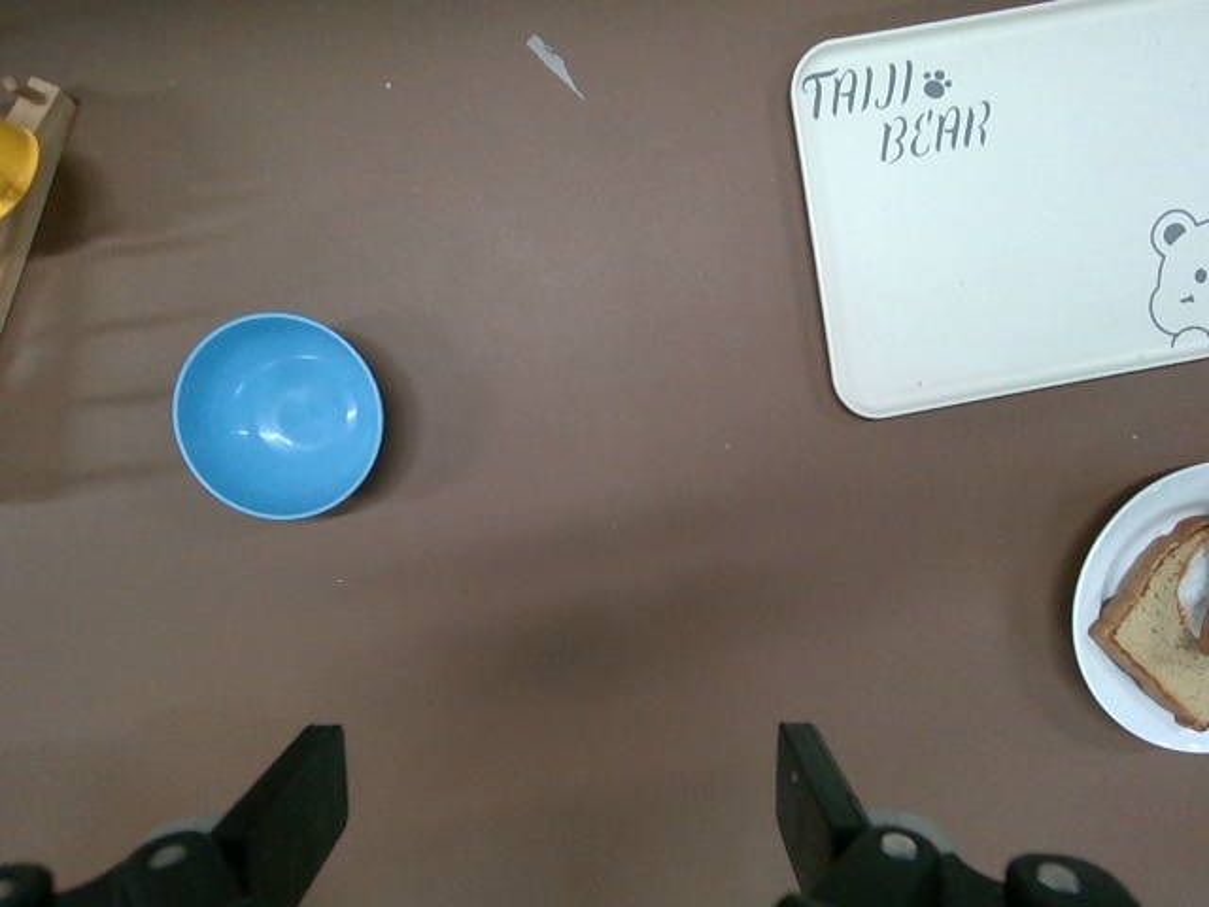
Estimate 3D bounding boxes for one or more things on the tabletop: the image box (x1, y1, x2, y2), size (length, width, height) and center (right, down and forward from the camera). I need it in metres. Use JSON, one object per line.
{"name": "blue bowl", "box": [174, 314, 383, 520], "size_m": [0.132, 0.125, 0.046], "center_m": [-0.216, -0.024, 0.500]}

